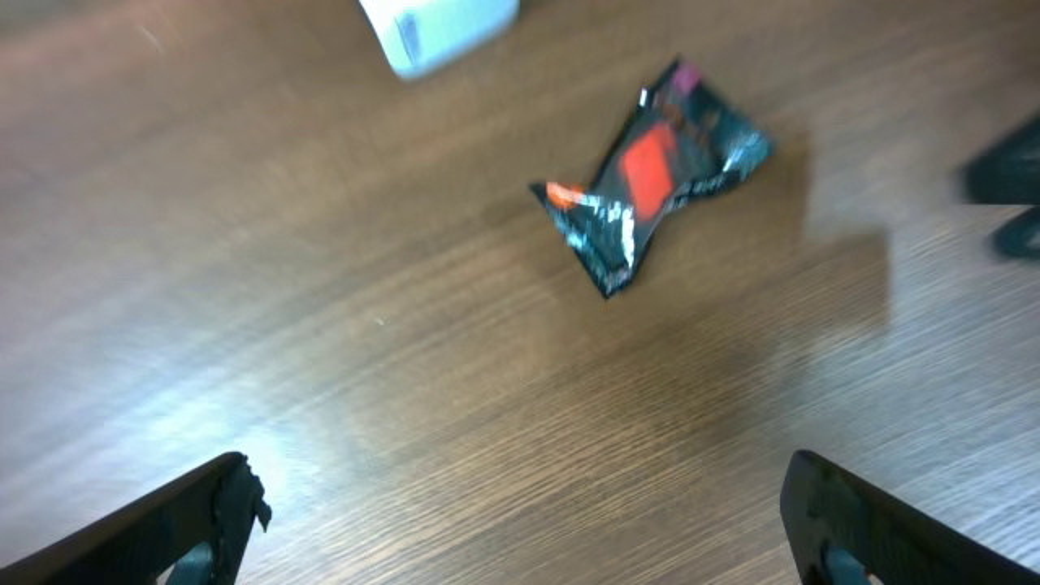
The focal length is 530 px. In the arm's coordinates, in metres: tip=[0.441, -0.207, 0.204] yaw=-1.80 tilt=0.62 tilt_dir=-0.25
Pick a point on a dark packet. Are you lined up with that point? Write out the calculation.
Dark packet: pixel (688, 151)
Spot straight below the gripper: (512, 414)
Offset right in the image ≈ 0.103 m
Offset up in the image ≈ 0.154 m
Image right, in the arm's axes = (cos(yaw), sin(yaw)) = (cos(-1.80), sin(-1.80)) = (-0.227, -0.974)
Image up, in the arm's axes = (-sin(yaw), cos(yaw)) = (0.974, -0.227)
Move = offset right * image right + offset up * image up = 0.103 * (-0.227, -0.974) + 0.154 * (0.974, -0.227) = (0.127, -0.135) m
New position = tip + move = (0.441, -0.207) + (0.127, -0.135) = (0.568, -0.342) m
Distance to move = sqrt(0.127^2 + (-0.135)^2) = 0.185 m
Lined up (within 0.02 m)? 0.185 >= 0.02, so no
